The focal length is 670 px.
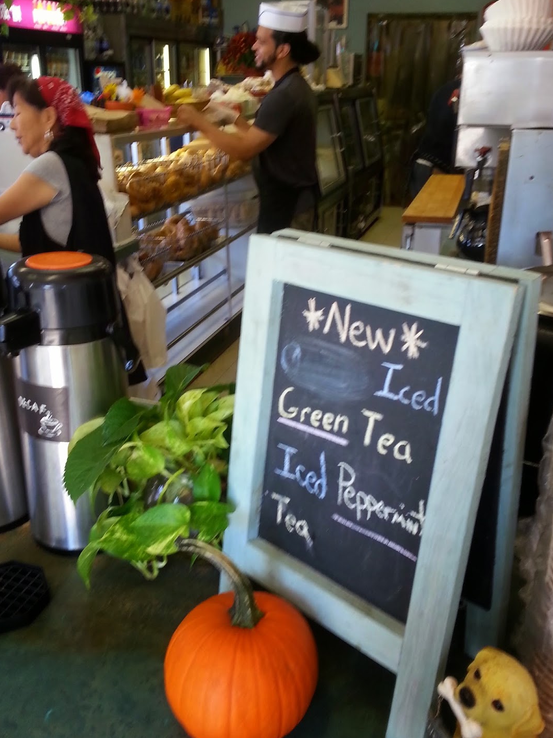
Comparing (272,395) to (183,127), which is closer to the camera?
(272,395)

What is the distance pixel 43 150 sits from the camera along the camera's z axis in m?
2.59

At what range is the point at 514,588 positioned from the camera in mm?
1012

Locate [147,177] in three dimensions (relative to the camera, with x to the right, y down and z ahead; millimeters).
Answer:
(-670, -992, 3466)

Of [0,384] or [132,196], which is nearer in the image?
[0,384]

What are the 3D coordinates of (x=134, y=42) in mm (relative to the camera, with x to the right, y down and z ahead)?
(-1214, -2785, 5704)

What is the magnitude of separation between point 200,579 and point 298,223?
3.12 metres

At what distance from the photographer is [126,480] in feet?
3.23

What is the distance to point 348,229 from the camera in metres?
6.98

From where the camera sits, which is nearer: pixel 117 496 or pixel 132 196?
pixel 117 496

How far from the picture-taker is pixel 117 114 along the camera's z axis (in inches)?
116

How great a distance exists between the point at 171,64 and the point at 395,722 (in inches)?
266

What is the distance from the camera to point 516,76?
216 centimetres

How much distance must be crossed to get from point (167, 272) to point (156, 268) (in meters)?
0.09

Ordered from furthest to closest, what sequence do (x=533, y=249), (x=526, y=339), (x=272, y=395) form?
1. (x=533, y=249)
2. (x=272, y=395)
3. (x=526, y=339)

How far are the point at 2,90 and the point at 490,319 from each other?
3870 millimetres

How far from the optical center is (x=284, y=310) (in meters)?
0.82

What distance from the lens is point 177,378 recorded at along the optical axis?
3.35 feet

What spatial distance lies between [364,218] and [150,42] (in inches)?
120

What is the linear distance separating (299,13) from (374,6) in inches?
210

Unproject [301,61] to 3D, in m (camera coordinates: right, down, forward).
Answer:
(0.13, -1.65, 3.59)

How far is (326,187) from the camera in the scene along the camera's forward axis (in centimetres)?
610

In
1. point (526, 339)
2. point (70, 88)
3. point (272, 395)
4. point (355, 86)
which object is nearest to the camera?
point (526, 339)
